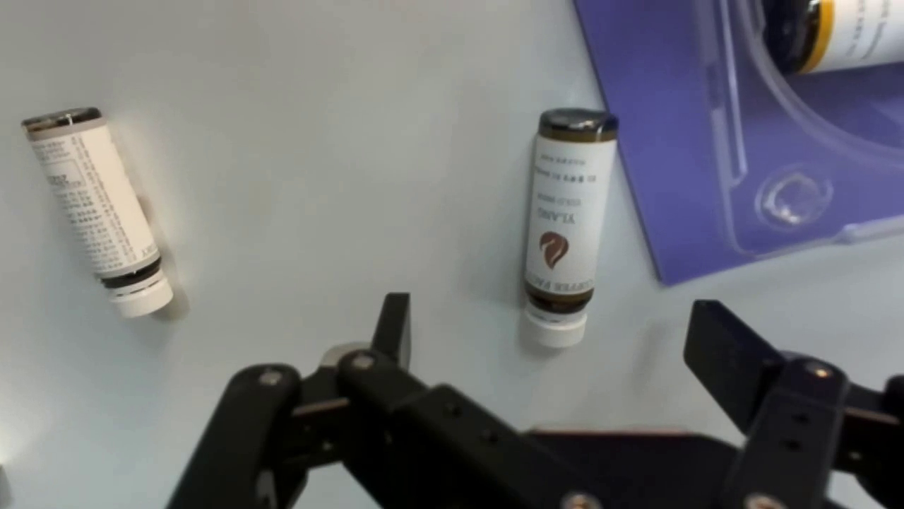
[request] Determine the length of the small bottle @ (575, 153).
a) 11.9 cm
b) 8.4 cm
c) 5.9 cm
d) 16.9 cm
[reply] b
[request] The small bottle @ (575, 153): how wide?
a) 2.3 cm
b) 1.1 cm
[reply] a
